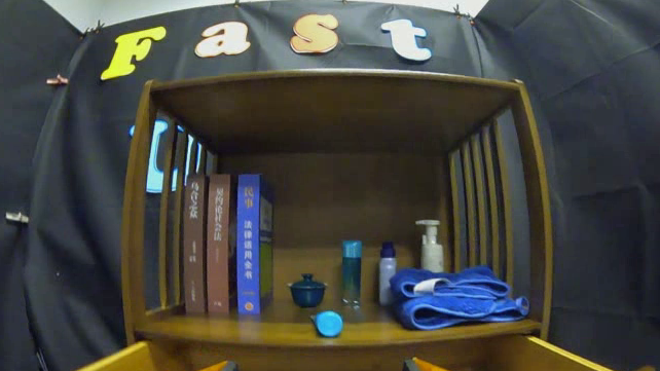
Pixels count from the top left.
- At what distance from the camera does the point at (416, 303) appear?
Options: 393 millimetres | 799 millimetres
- 393 millimetres
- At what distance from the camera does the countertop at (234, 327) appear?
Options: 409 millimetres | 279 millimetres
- 409 millimetres
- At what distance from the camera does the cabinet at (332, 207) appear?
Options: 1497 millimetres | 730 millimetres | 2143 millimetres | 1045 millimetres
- 730 millimetres
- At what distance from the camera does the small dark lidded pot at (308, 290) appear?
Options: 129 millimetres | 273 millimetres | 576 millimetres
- 576 millimetres
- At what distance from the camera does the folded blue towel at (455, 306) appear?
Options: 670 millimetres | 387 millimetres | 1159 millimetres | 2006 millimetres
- 387 millimetres
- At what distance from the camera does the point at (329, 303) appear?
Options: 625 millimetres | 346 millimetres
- 625 millimetres
